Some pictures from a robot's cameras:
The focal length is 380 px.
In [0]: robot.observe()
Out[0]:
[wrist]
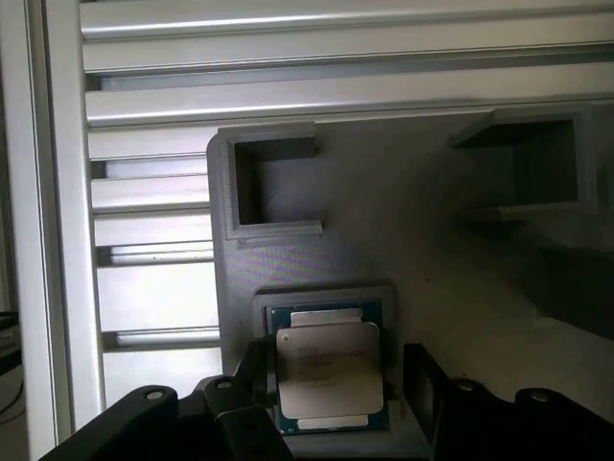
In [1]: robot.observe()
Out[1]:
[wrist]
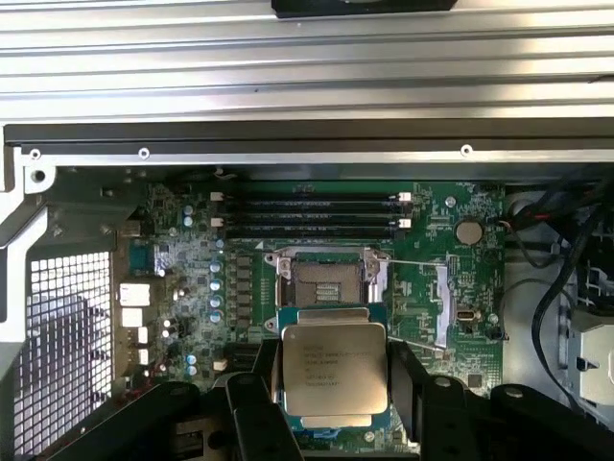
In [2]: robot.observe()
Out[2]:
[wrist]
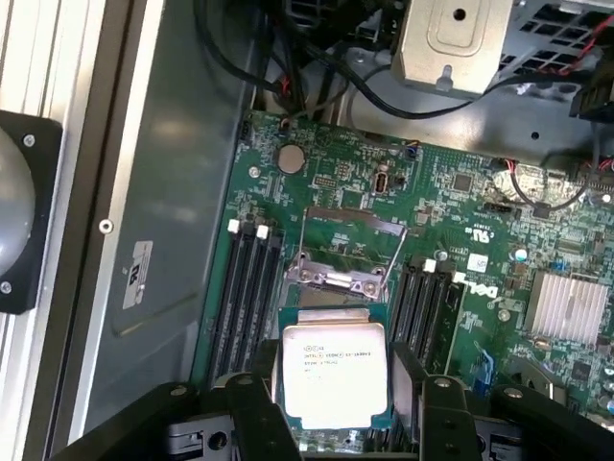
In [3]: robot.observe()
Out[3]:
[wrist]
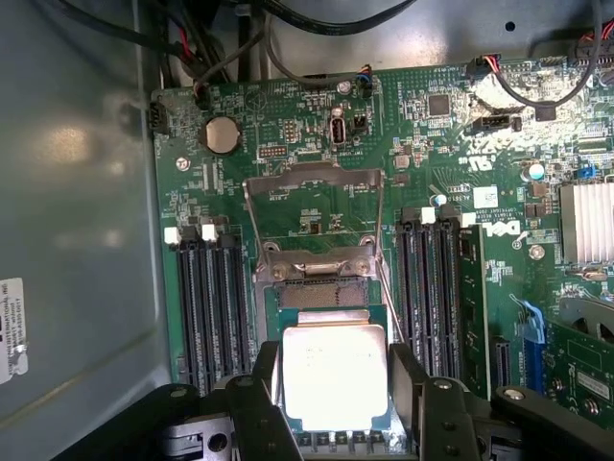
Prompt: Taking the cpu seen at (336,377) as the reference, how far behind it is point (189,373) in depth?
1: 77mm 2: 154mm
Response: 1: 77mm

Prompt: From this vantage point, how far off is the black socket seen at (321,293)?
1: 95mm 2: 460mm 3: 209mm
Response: 3: 209mm

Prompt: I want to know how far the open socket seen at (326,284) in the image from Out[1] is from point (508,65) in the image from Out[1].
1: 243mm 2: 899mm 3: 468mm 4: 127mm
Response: 1: 243mm

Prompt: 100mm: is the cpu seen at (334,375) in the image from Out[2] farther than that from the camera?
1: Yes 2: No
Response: 1: Yes

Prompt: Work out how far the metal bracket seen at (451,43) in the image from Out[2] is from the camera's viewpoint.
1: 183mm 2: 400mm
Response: 1: 183mm

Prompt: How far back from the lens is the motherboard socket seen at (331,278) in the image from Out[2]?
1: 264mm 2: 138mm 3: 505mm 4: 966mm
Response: 1: 264mm

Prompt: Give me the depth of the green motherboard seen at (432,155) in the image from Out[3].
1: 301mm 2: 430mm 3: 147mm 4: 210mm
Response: 4: 210mm

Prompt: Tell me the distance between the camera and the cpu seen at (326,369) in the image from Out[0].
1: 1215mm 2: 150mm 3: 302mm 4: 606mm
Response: 2: 150mm

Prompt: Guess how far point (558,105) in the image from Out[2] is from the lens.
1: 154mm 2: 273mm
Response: 2: 273mm

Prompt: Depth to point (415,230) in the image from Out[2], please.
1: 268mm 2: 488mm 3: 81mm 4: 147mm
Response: 1: 268mm

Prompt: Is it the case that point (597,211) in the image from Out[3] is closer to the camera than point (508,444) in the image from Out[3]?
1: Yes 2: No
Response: 2: No

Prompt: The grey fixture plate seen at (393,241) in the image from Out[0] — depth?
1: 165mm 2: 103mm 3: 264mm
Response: 1: 165mm

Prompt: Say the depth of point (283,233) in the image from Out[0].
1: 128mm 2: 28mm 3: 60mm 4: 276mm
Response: 1: 128mm

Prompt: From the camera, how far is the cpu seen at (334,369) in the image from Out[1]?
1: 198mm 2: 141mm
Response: 2: 141mm

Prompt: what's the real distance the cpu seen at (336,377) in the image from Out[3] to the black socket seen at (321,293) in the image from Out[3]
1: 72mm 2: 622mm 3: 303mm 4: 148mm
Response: 1: 72mm

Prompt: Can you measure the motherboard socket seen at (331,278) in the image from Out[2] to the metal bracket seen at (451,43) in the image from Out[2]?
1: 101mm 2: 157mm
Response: 2: 157mm

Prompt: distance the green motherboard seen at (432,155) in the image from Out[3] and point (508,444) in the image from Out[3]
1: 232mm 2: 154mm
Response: 2: 154mm

